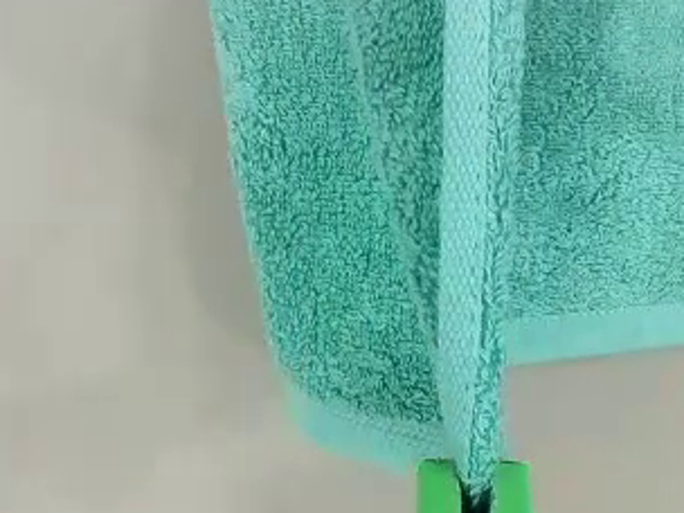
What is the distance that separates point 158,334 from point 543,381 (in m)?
0.133

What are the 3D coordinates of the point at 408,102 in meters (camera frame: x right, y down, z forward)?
(0.018, -0.044, 0.229)

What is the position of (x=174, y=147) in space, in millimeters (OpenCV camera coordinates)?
(-53, -34, 251)

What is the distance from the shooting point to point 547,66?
0.238 metres

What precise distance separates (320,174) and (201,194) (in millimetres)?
42

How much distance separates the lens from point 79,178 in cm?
25.4

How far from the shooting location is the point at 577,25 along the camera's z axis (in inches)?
9.26

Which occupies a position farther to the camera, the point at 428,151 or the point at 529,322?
the point at 529,322

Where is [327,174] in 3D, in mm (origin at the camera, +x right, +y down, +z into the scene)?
(-5, -24, 239)

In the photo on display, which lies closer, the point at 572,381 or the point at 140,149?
the point at 140,149

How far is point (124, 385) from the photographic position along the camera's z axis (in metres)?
0.276

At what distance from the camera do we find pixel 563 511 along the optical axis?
0.293 meters

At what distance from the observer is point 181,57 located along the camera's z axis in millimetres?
243

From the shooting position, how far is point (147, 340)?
0.890 ft

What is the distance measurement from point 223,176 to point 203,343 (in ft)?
0.188

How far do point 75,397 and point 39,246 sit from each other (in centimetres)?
5.6

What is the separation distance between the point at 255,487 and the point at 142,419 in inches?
1.88

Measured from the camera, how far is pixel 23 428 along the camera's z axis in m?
0.282

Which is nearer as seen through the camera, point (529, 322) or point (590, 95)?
point (590, 95)

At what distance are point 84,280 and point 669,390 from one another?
0.686 feet

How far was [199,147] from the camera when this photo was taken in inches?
9.87
